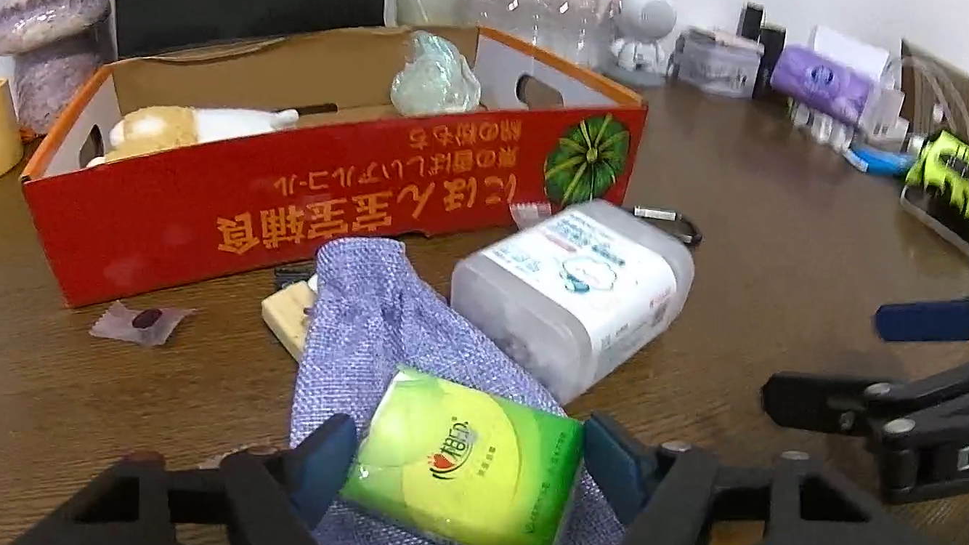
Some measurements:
- Sweeping upward from the bottom border of the picture, would the purple vase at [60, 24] be reached before the green tissue pack?
- no
- If a robot misplaced the purple vase onto the green tissue pack's location, which direction in the image fixes it, left or right?
- left
- Pulled directly away from the camera, would the green tissue pack lead the way ahead of the purple vase?
- no
- From the camera's view, to catch the green tissue pack before it topples sideways into the purple vase, put the support on its right or left side?
- left
- If two balls were rolled at equal speed straight from the camera, one to the purple vase and one to the green tissue pack, which object would be hit later, the purple vase or the green tissue pack?
- the purple vase
